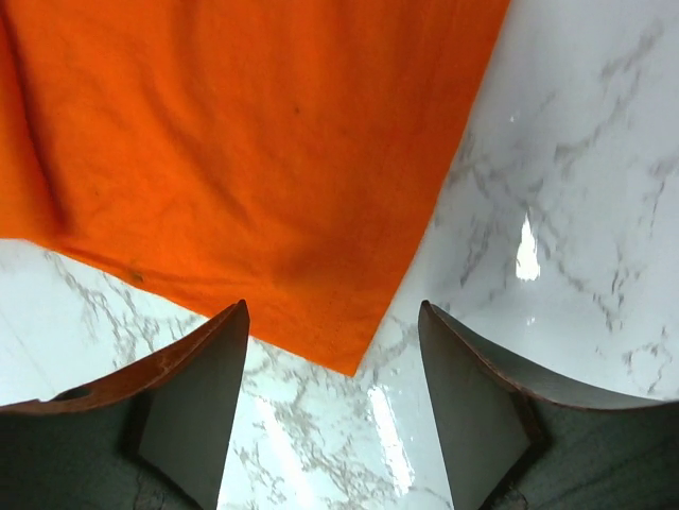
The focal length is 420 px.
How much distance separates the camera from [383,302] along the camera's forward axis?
0.527 feet

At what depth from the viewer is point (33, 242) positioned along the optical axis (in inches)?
7.66

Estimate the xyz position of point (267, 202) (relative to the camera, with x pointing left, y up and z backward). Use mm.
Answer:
(26, 20, -155)

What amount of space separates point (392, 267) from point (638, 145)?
0.275 feet

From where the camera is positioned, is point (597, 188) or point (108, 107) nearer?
point (597, 188)

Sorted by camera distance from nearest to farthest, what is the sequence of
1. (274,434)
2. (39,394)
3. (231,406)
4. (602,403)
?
1. (602,403)
2. (231,406)
3. (274,434)
4. (39,394)

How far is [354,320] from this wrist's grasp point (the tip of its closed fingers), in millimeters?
21

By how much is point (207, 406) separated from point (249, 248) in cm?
7.5

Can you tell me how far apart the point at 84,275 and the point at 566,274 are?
0.207m

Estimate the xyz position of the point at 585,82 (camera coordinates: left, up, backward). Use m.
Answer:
(-0.070, 0.049, -0.116)

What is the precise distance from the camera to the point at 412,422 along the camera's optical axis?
18.2 centimetres

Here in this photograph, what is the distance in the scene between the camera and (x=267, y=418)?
0.669ft

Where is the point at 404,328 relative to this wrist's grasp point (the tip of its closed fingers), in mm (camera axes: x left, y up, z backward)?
(-28, -8, -15)

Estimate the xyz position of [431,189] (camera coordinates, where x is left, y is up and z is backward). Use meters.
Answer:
(-0.031, 0.022, -0.139)

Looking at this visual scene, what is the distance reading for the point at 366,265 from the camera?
6.13 inches

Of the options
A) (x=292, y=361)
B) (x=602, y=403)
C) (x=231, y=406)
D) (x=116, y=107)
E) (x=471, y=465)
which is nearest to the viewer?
(x=602, y=403)

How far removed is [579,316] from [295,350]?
0.111 metres

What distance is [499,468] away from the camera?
0.076 m

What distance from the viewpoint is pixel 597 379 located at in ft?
0.496

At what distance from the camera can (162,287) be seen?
0.607ft

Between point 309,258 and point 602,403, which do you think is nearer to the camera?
point 602,403

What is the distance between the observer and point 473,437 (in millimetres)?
91

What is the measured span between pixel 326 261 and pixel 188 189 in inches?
2.40

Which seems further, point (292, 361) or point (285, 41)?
point (292, 361)

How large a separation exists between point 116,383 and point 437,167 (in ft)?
0.355

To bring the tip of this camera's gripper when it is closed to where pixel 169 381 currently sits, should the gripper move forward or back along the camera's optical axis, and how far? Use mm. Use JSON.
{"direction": "back", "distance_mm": 68}

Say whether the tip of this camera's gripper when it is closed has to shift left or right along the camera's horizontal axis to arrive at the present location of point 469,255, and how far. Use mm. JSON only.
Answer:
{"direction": "right", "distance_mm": 48}
